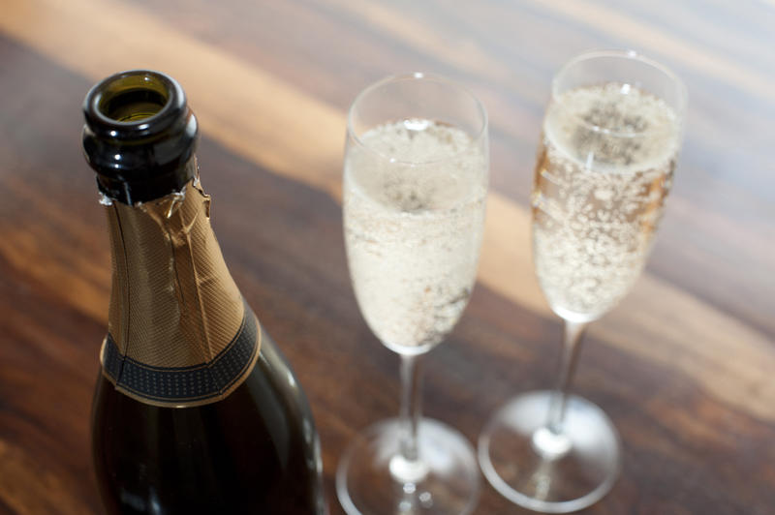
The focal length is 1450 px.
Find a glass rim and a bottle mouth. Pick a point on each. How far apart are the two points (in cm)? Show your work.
Glass rim: at (410, 78), depth ≈ 52.0 cm
Bottle mouth: at (139, 136), depth ≈ 41.1 cm
Difference across the image ≈ 8.4 cm
Depth difference = 52.0 − 41.1 = 10.9 cm
Total distance = √(difference across the image² + depth difference²) = √(8.4² + 10.9²) = 13.8 cm
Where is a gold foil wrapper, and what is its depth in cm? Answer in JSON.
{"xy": [172, 301], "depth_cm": 46.4}
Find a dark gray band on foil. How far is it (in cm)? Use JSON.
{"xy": [184, 377], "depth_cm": 48.5}
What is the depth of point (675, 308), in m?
0.635
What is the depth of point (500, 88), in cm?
73.9
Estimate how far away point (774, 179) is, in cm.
68.7
